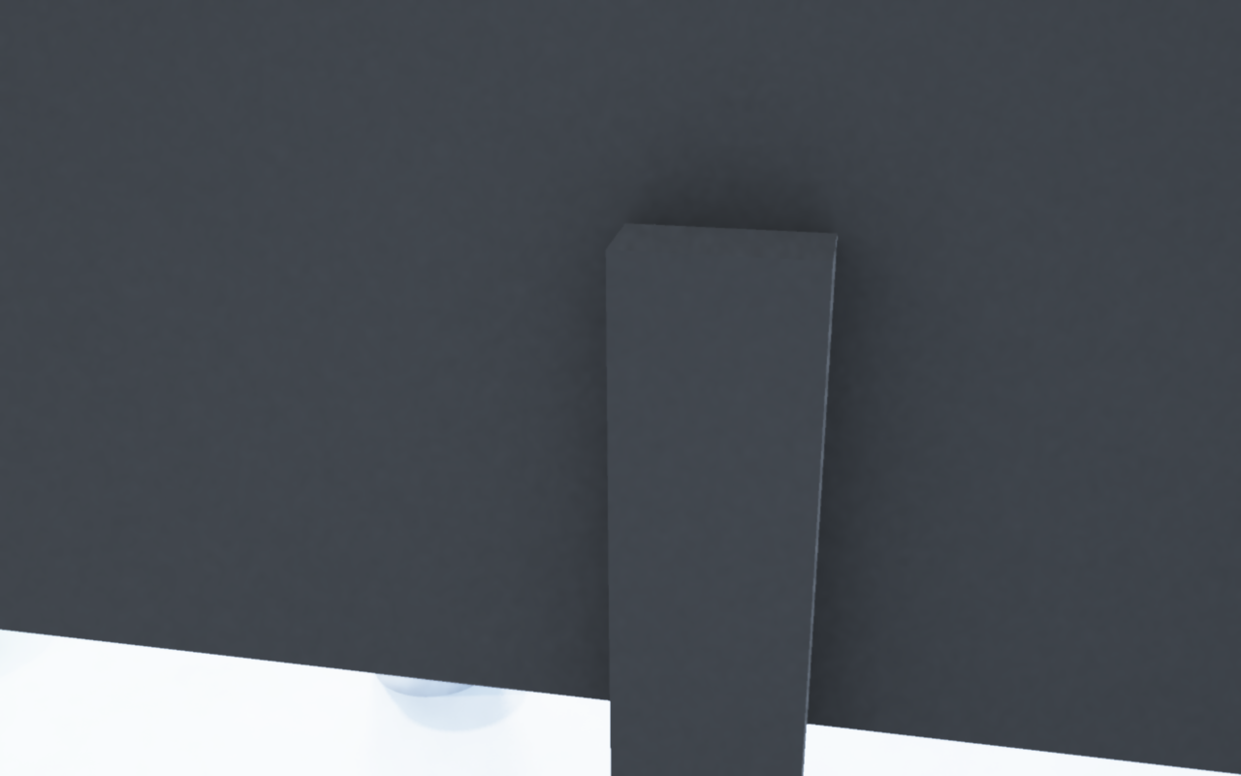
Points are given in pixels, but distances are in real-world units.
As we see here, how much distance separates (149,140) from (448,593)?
0.157m

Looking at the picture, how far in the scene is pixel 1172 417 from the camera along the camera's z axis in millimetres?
329

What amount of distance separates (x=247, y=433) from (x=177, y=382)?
25 mm

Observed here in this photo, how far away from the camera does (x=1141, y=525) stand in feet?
1.120

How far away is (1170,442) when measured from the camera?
0.331 m

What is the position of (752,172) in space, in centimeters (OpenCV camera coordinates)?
(3.4, -5.5, 32.6)

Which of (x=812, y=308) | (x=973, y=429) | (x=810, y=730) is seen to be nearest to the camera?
(x=812, y=308)

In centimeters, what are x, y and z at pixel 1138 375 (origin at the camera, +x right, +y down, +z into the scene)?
(13.2, -0.3, 32.7)

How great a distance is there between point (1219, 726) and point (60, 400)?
0.354 m

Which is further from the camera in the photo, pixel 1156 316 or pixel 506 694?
pixel 506 694

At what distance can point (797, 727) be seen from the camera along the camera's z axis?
35.5 centimetres

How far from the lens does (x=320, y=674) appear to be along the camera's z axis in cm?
62.8

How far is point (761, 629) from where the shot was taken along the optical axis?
0.346 meters

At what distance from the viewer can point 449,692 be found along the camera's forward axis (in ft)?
2.008

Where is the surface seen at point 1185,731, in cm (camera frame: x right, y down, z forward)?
(15.9, 9.7, 36.2)

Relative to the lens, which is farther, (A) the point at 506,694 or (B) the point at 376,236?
(A) the point at 506,694

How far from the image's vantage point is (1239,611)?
1.133 feet

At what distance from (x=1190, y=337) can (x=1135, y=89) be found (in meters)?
0.064

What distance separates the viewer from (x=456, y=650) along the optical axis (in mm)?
401

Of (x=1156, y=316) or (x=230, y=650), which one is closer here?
(x=1156, y=316)

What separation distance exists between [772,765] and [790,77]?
0.619 ft

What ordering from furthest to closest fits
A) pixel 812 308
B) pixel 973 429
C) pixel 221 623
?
pixel 221 623
pixel 973 429
pixel 812 308

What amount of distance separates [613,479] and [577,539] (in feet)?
0.152
